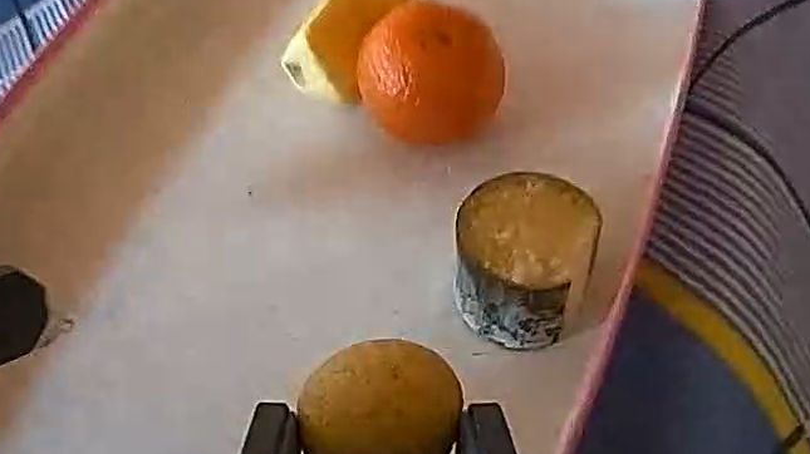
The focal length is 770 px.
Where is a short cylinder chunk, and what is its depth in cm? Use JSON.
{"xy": [528, 261], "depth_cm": 16.3}
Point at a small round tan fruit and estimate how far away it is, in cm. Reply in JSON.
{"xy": [381, 420], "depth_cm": 11.2}
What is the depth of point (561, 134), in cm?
21.0
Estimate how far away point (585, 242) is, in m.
0.17
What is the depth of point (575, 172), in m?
0.20
